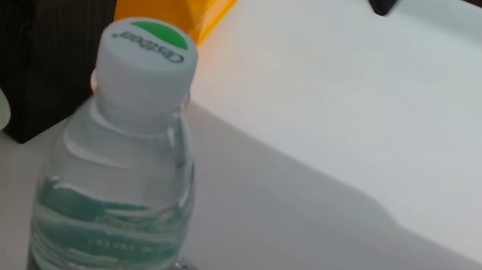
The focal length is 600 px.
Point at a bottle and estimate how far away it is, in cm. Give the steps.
Position in the image: (121, 187)
Opposite edges: (54, 148), (191, 158)
Size in pixels = sqrt((191 - 54)^2 + (158 - 148)^2) = 137 px
Actual size: about 4.8 cm
Distance from the camera = focal length * actual size / size in pixels = 600 * 4.8 / 137 = 21.0 cm
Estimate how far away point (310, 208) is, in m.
0.400
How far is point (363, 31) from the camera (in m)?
0.641
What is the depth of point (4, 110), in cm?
32.4
